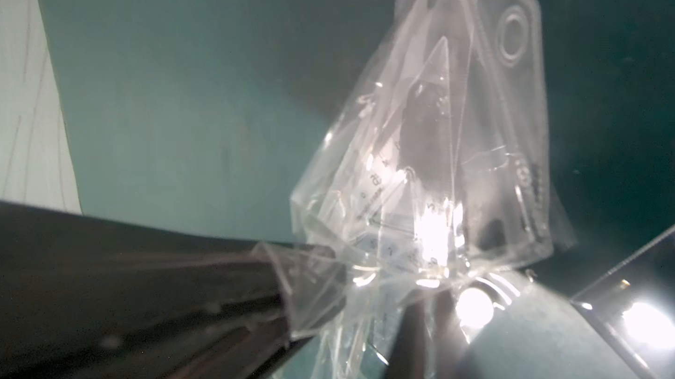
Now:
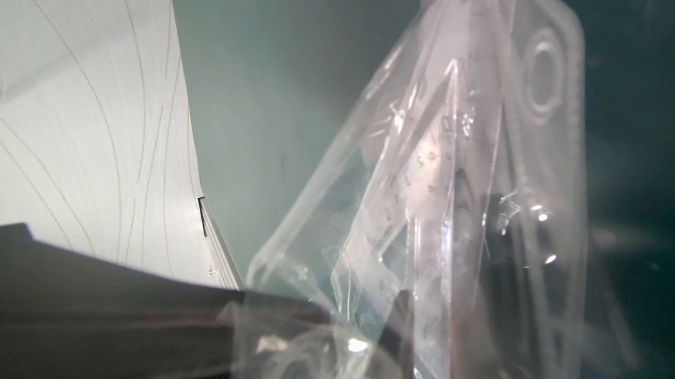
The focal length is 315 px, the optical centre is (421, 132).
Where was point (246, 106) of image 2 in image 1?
[169, 105]
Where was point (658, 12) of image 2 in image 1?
[572, 4]
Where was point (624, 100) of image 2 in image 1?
[554, 63]
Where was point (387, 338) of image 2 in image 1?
moved
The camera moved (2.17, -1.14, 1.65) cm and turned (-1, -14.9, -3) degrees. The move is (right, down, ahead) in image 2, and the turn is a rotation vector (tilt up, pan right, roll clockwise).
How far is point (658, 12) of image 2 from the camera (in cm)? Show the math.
Match in image 1: (572, 4)
Lens distortion: small, but non-square pixels can throw off triangulation
Estimated depth ≈ 5.4 cm
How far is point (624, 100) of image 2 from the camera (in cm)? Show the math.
Match in image 1: (554, 63)
Lens distortion: small
Without the rotation = (554, 63) rotated by (1, 14.9, 3) degrees = (671, 56)
Disparity in x = 671 − 624 = 47 px
Pixels from centre = 671 − 421 = 250 px
Depth = (focal length × move right − pixels from centre × move ahead) ÷ disparity = (315 × 2.17 − 250 × 1.65) ÷ 47 = (683.55 − 412.5) ÷ 47 = 271.05 ÷ 47 = 5.8 cm
